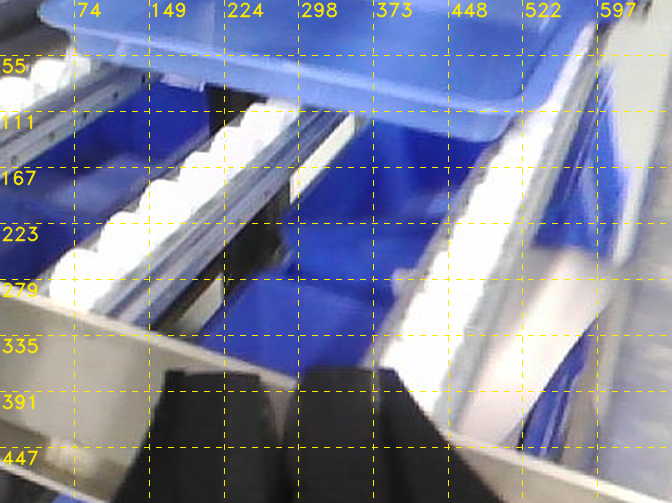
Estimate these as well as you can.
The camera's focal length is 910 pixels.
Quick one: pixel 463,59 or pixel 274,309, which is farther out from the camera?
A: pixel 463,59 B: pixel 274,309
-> B
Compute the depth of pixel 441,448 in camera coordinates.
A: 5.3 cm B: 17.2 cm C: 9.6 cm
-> C
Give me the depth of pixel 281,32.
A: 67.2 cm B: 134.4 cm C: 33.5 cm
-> A
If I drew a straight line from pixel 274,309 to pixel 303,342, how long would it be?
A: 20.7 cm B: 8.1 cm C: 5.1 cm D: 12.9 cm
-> C
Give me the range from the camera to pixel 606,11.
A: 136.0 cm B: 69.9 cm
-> B
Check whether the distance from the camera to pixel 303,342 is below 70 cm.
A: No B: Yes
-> A
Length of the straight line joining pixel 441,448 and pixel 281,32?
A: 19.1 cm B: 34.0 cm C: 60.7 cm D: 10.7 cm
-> C
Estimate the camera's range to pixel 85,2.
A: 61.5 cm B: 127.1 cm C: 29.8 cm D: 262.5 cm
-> A
